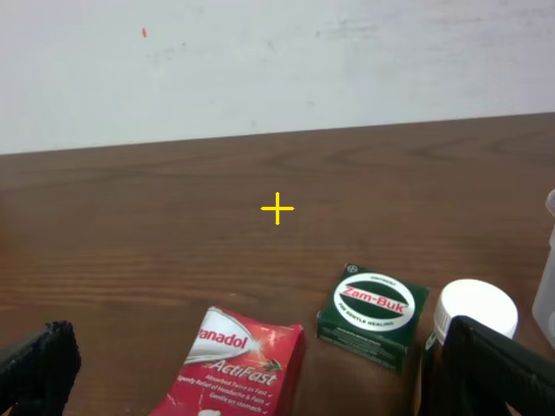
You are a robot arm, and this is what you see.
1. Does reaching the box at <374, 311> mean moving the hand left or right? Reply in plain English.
Relative to the gripper, the box at <374, 311> is on the right.
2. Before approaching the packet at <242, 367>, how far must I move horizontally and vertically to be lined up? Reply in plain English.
The end effector points straight at the packet at <242, 367> after shifting 0.1 inches left and 4.7 inches down.
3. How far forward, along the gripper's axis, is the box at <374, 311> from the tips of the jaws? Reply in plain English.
Ignoring sideways offset, the box at <374, 311> is ahead of the fingertips along the tool axis by 5.4 inches.
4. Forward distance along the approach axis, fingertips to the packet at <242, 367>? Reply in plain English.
Ignoring sideways offset, the packet at <242, 367> is ahead of the fingertips along the tool axis by 3.7 inches.
